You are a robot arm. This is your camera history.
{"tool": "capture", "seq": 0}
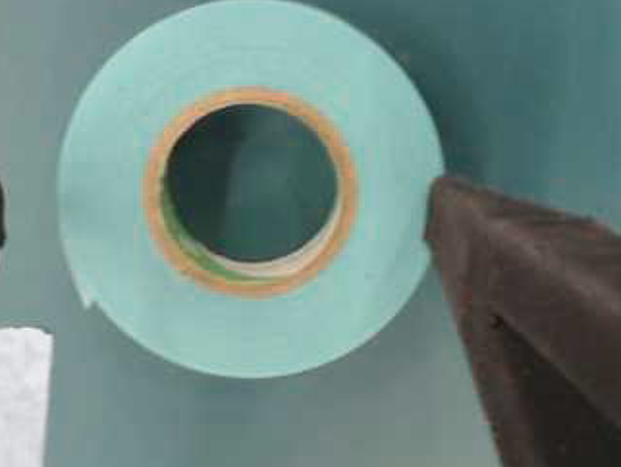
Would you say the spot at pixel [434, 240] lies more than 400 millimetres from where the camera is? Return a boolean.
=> false
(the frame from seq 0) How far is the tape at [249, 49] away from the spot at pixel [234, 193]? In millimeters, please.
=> 26 millimetres
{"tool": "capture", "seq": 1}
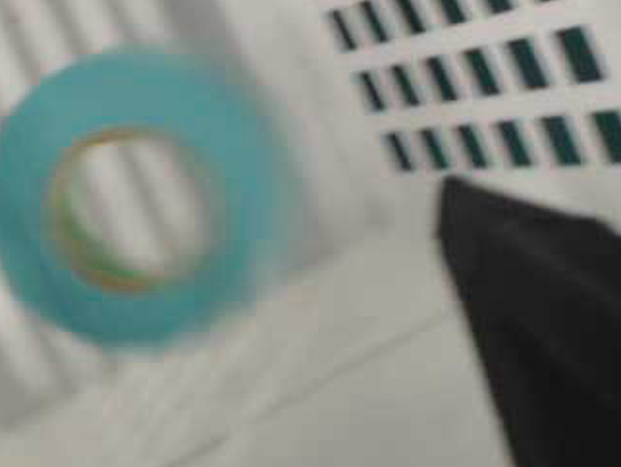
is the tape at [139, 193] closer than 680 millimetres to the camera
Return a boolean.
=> true
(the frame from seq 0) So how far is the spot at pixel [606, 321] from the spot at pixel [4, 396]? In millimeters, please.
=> 117 millimetres
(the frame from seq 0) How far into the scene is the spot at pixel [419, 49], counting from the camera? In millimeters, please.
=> 185 millimetres
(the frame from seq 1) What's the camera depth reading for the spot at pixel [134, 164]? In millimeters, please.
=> 298 millimetres
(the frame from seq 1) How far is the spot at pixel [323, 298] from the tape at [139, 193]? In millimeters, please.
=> 50 millimetres
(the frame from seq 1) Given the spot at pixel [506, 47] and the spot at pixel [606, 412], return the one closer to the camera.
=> the spot at pixel [606, 412]
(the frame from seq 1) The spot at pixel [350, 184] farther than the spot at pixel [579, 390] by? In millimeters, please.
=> 183 millimetres
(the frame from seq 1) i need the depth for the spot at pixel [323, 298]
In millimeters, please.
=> 297 millimetres
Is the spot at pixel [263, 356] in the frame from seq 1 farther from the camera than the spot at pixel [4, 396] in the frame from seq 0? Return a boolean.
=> true
